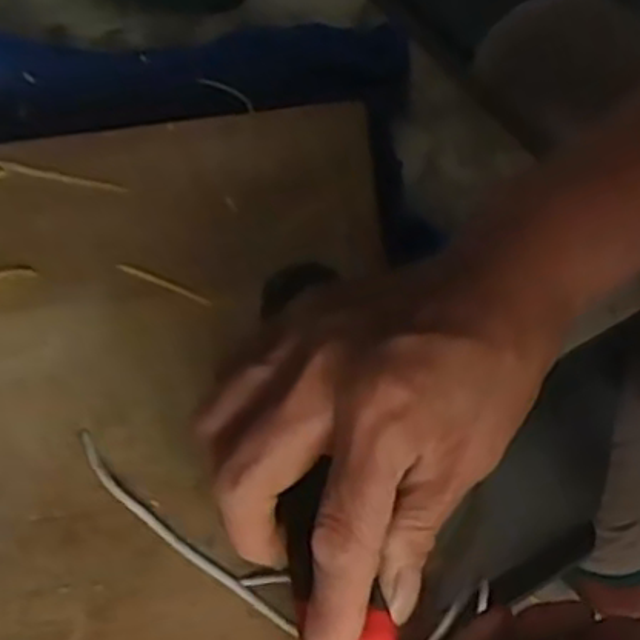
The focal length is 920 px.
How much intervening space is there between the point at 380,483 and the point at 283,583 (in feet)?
0.22

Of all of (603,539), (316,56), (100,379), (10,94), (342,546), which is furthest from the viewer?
(603,539)

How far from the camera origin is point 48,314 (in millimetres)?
380

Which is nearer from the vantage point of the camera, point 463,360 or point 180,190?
point 463,360

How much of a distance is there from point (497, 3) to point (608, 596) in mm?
561

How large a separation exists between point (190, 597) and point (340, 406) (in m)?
0.09

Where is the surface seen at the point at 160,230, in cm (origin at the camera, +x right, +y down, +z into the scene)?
(-6.5, -3.6, 40.1)

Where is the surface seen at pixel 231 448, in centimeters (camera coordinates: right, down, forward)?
(-2.5, 3.8, 27.0)

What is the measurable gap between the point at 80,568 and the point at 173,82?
0.28m

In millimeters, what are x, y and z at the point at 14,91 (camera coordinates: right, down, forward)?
(-159, -119, 529)

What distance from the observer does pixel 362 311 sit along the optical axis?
0.888 feet

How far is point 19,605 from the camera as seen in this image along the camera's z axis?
1.006 feet

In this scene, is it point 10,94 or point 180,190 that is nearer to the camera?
point 180,190

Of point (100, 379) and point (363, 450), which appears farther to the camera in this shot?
point (100, 379)

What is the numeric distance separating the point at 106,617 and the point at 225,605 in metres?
0.04

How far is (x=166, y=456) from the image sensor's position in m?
0.33

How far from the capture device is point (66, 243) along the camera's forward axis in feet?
1.33

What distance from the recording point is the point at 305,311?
0.28 meters

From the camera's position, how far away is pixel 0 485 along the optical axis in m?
0.34

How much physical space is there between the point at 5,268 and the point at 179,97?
148 mm

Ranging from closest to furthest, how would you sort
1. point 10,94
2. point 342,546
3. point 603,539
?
point 342,546 → point 10,94 → point 603,539

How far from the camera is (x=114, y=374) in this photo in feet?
1.17

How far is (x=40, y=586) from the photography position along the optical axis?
0.31 metres
